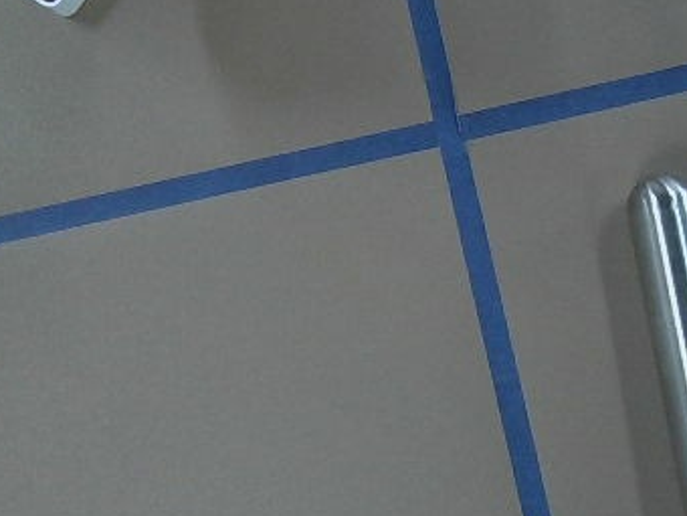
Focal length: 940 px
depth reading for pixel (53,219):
36.2 cm
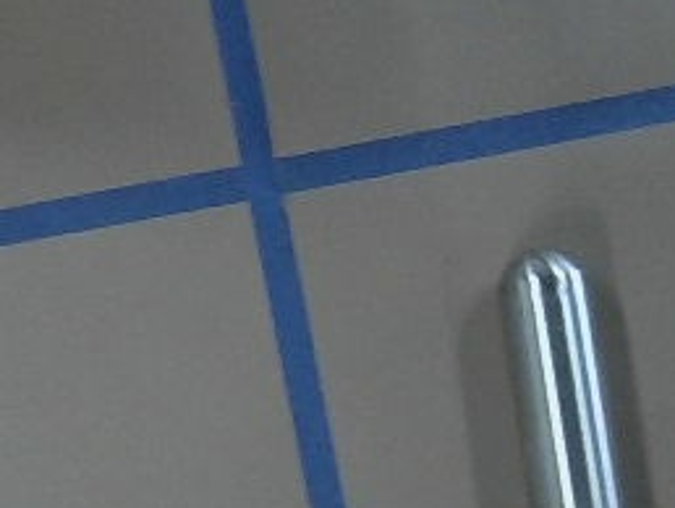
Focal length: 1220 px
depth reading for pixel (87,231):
33.4 cm
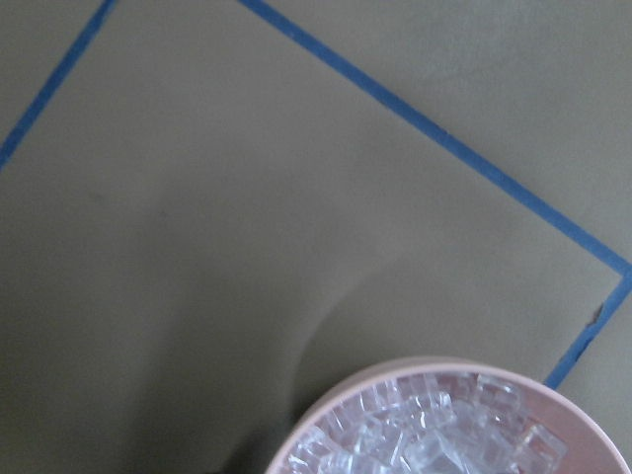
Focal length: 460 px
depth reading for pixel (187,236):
31.9 cm
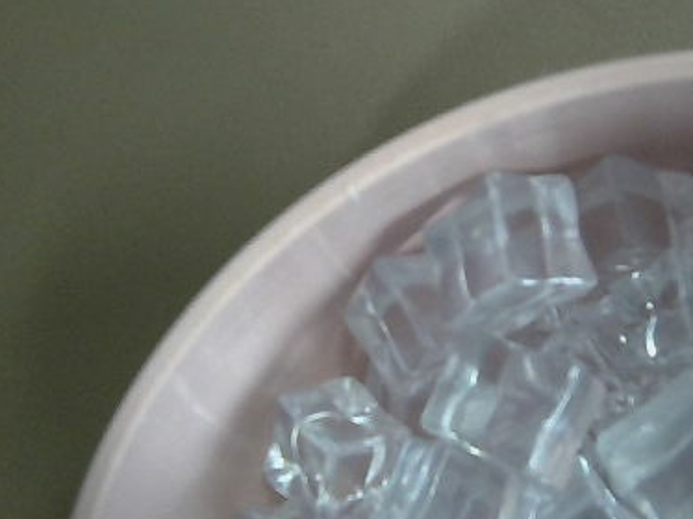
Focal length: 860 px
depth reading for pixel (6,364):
23.4 cm
